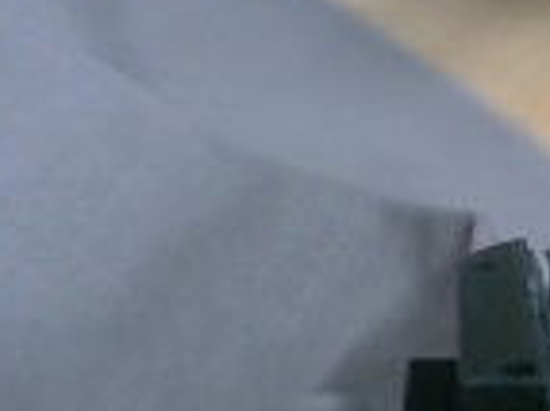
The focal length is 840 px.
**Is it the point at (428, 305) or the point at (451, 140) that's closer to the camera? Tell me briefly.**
Going with the point at (428, 305).

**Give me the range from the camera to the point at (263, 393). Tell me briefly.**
I'd estimate 135 mm.

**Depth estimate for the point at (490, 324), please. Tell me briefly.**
Roughly 84 mm.

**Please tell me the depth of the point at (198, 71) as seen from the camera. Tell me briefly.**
192 mm, roughly.

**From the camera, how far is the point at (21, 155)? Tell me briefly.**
176 mm from the camera.

